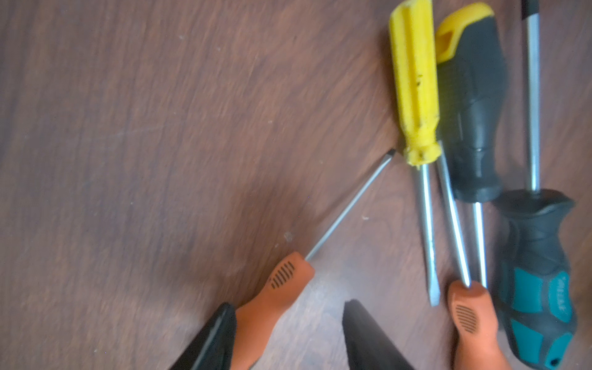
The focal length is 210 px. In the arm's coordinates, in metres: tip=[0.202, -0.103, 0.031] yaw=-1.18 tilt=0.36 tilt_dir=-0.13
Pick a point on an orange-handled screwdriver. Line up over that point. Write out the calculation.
Orange-handled screwdriver: pixel (260, 314)
Spot straight below the gripper: (288, 294)
Error right in the picture ≈ -0.015 m
Error up in the picture ≈ -0.007 m
Picture right, in the arm's axes = (cos(yaw), sin(yaw)) = (cos(-1.18), sin(-1.18)) = (0.381, -0.925)
Picture up, in the arm's axes = (-sin(yaw), cos(yaw)) = (0.925, 0.381)
Move = error right × picture right + error up × picture up = -0.015 × (0.381, -0.925) + (-0.007) × (0.925, 0.381) = (-0.012, 0.011) m
Target = tip + move = (0.202, -0.103) + (-0.012, 0.011) = (0.190, -0.092) m
Length of the move = √((-0.012)² + 0.011²) = 0.016 m
Lined up before moving (within 0.02 m)? 0.016 < 0.02, so yes
